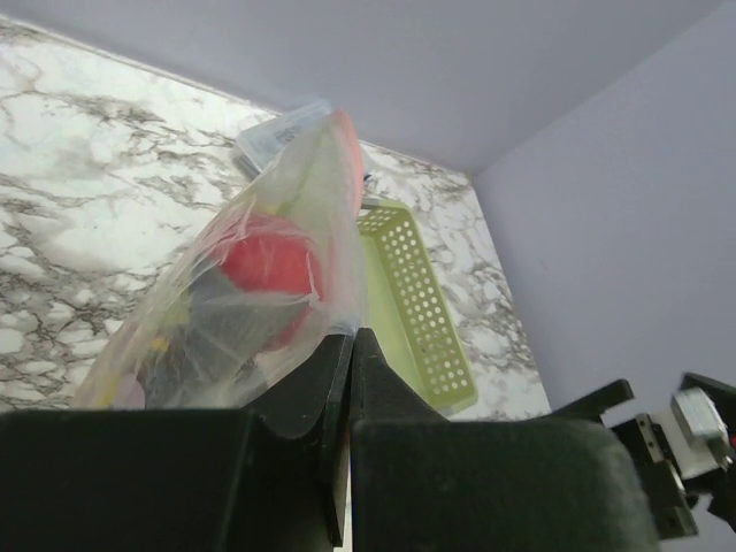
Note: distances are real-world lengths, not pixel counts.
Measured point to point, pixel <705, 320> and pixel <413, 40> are 627 mm apart.
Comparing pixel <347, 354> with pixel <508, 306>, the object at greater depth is pixel <508, 306>.
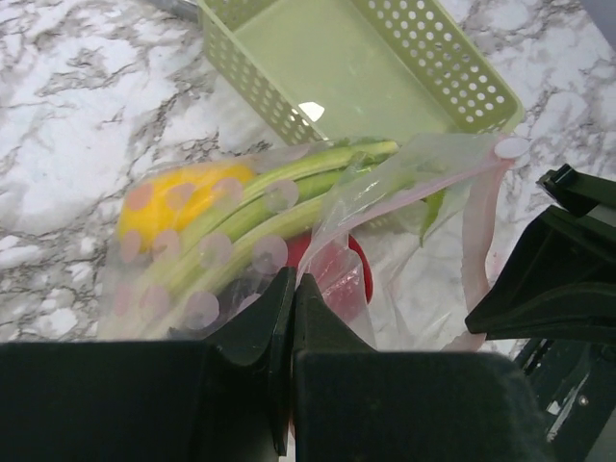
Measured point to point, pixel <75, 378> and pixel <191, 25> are 446 mm apart.
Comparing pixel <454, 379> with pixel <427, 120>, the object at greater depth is pixel <427, 120>.
